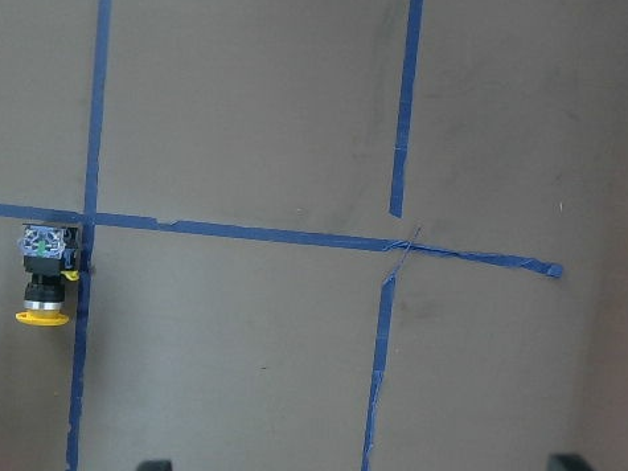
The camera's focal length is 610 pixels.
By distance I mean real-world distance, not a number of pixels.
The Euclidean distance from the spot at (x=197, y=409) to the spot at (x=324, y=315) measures 13.0 centimeters.
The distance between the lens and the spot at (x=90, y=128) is 48.7 centimeters.
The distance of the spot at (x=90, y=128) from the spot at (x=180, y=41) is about 9.9 centimeters.
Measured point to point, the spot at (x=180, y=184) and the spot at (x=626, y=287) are 36.1 centimeters apart.
